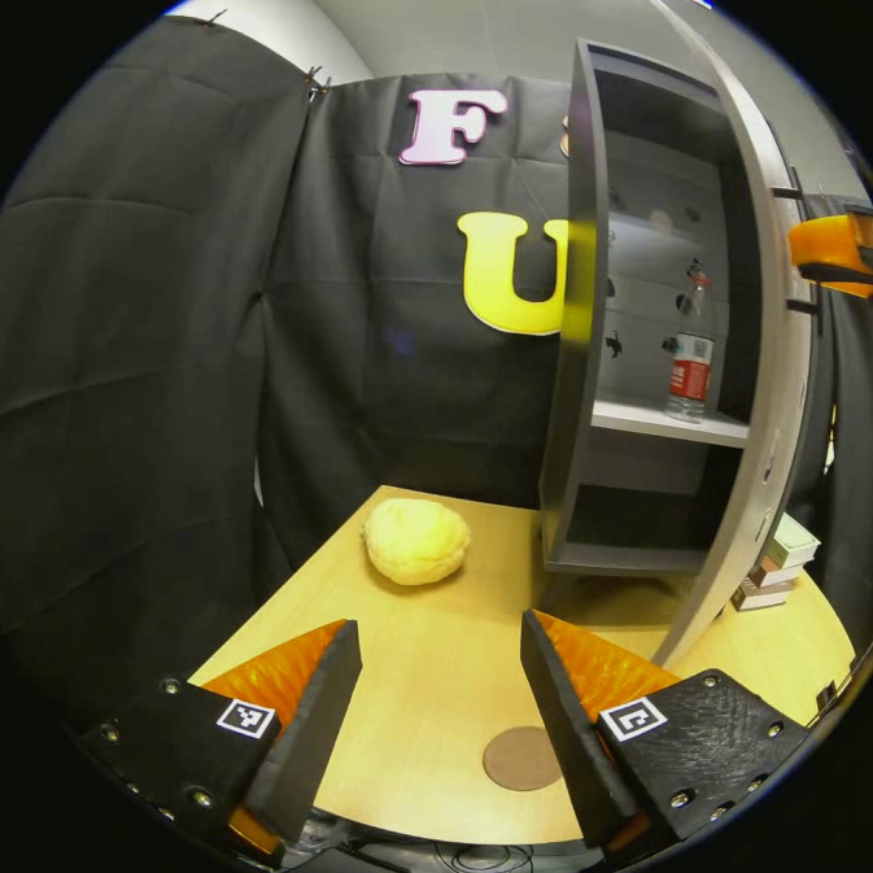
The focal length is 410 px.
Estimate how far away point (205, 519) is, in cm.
96.1
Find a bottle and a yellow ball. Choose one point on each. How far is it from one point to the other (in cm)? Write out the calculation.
Bottle: at (693, 344), depth ≈ 45.1 cm
Yellow ball: at (417, 532), depth ≈ 61.1 cm
Offset across the image ≈ 47.2 cm
Depth offset = 61.1 − 45.1 = 16.0 cm
Distance = √(offset across the image² + depth offset²) = √(47.2² + 16.0²) = 49.8 cm
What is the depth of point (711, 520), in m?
0.588
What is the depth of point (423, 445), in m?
1.026
